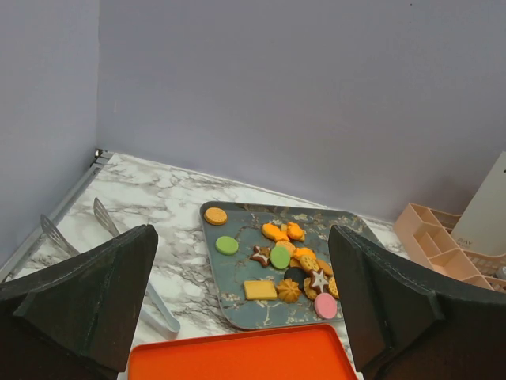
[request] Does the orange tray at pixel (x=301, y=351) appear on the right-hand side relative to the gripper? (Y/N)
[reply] Y
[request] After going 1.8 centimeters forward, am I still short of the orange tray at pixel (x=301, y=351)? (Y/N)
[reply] Y
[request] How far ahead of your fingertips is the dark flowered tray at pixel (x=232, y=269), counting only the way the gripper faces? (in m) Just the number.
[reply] 0.175
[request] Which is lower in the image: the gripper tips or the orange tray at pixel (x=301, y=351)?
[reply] the orange tray at pixel (x=301, y=351)
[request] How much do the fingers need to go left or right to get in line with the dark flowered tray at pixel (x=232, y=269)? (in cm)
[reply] left by 3.4
